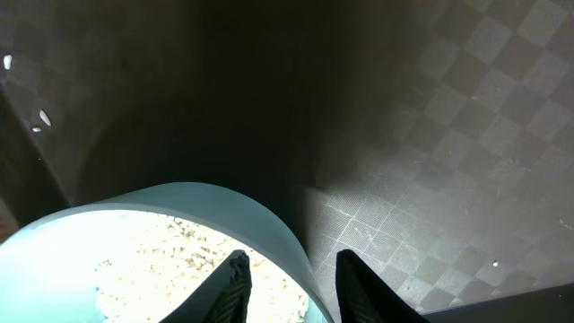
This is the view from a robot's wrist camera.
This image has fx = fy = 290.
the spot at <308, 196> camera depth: 12 cm
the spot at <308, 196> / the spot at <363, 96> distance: 4 cm
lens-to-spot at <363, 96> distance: 11 cm
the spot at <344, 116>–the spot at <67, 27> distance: 11 cm
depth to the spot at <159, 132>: 12 cm
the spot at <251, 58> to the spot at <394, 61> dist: 5 cm
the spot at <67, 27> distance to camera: 11 cm
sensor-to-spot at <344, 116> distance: 11 cm
